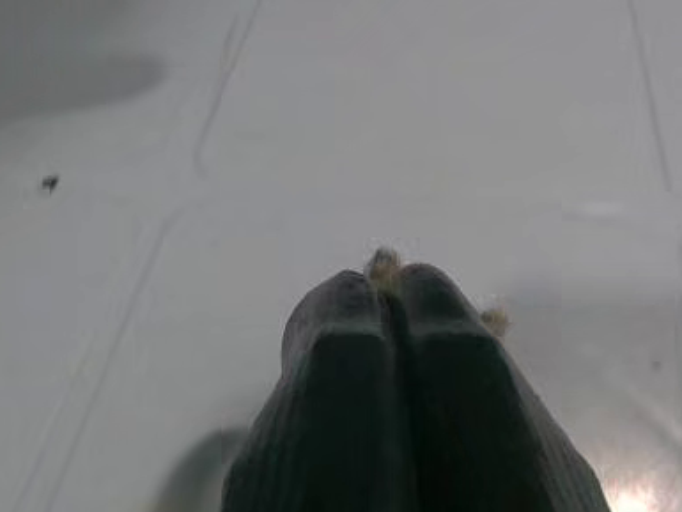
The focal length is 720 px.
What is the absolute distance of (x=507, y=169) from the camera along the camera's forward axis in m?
0.162

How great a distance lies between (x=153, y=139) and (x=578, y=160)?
0.097 metres

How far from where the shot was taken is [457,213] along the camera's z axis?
152mm

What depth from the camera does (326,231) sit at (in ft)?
0.485

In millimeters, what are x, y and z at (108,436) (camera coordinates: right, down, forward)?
(-38, 29, 117)

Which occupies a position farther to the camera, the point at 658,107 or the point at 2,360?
the point at 658,107

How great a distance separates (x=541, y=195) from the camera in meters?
0.157

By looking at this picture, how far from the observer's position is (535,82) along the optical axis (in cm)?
18.2

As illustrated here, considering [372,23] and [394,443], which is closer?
[394,443]

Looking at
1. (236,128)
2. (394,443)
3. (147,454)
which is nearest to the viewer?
(394,443)

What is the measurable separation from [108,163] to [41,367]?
2.04 inches

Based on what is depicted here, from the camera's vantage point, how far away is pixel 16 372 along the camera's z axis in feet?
0.407

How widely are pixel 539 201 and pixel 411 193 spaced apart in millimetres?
28

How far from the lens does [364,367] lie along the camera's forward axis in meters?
0.070

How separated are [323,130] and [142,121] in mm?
42

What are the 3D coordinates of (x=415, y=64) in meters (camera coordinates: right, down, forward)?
(0.019, -0.049, 0.185)

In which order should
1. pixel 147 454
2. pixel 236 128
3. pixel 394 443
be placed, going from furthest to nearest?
pixel 236 128, pixel 147 454, pixel 394 443

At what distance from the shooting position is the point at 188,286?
0.452ft

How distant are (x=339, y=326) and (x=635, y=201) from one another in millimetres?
103

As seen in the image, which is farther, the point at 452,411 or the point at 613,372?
the point at 613,372

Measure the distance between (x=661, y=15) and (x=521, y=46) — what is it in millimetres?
45

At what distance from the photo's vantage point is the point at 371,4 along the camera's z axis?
202 millimetres

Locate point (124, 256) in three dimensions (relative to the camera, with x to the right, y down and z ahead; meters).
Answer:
(-0.043, 0.000, 0.142)
